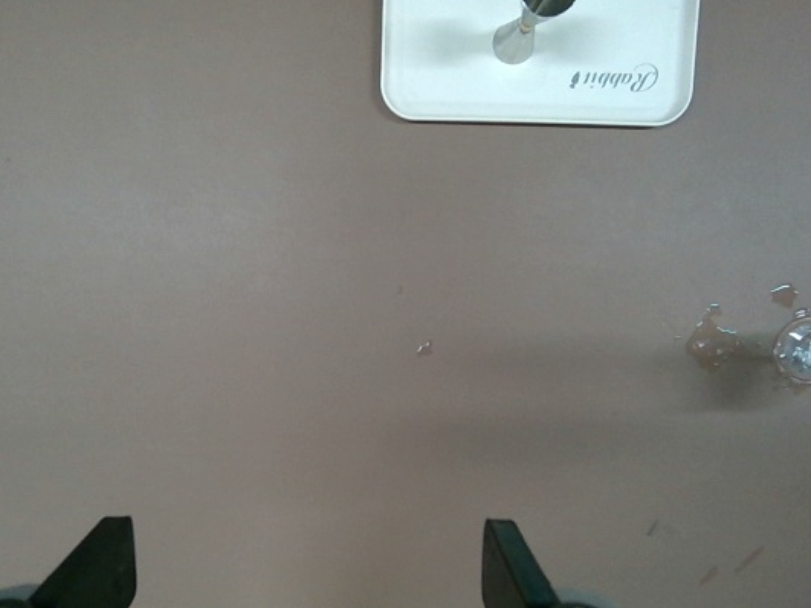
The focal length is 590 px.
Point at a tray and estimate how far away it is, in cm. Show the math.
Location: (432, 51)
Edges: (381, 43), (695, 43)
Size in the image = 695 - 381 = 314 px
Actual size ≈ 31.2 cm
Distance = focal length × actual size / size in the image = 590 × 31.2 / 314 = 58.6 cm
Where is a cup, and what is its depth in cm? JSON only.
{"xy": [532, 5], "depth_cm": 47.9}
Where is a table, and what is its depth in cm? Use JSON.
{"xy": [310, 558], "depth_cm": 64.2}
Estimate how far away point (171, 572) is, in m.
0.645
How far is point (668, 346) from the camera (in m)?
0.616
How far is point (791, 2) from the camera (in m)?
0.579
